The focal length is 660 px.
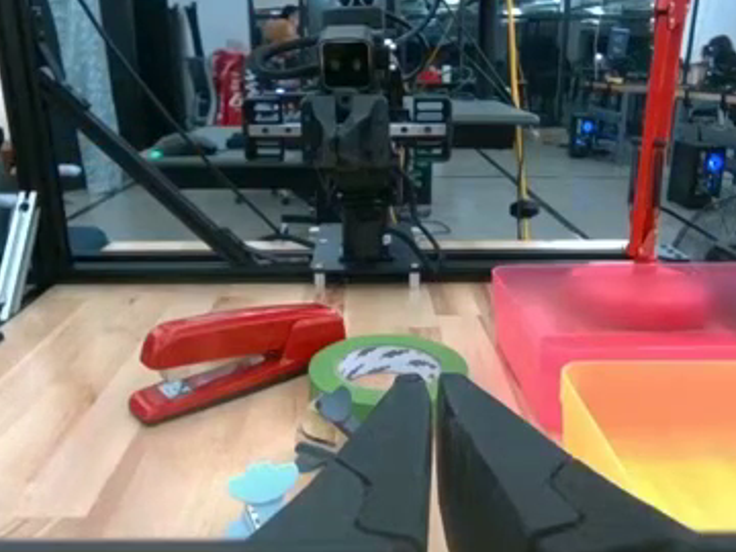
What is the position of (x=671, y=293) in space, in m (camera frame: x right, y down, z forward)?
(0.288, 0.017, 0.625)

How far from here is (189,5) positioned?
17.942 ft

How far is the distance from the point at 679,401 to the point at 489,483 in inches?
15.42

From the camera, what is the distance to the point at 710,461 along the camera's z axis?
0.417 metres

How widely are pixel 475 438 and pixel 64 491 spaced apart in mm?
386

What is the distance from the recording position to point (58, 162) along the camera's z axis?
73.2 cm

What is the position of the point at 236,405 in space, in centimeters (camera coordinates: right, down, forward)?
(-9.9, 9.7, 49.4)

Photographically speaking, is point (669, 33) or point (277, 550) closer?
point (277, 550)

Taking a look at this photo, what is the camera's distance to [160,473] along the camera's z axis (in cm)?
41.2

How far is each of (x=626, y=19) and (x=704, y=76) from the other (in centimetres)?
99.1

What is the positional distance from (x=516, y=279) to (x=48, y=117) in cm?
51.7

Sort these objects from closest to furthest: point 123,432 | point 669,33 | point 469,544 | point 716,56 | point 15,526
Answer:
point 469,544 < point 15,526 < point 123,432 < point 669,33 < point 716,56

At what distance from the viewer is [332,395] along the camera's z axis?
1.361ft

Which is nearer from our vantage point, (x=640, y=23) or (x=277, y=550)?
(x=277, y=550)

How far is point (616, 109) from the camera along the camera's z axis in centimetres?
618.2

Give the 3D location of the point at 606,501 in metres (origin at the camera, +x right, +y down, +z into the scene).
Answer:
(0.023, 0.022, 0.064)

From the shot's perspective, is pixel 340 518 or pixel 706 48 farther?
pixel 706 48

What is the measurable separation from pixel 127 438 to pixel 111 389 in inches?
3.17

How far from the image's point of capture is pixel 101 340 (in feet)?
2.003

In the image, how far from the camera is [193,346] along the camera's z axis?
48.0cm

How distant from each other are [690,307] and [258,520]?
474 mm

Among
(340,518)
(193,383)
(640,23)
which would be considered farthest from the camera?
(640,23)

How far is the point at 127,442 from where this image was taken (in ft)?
1.461
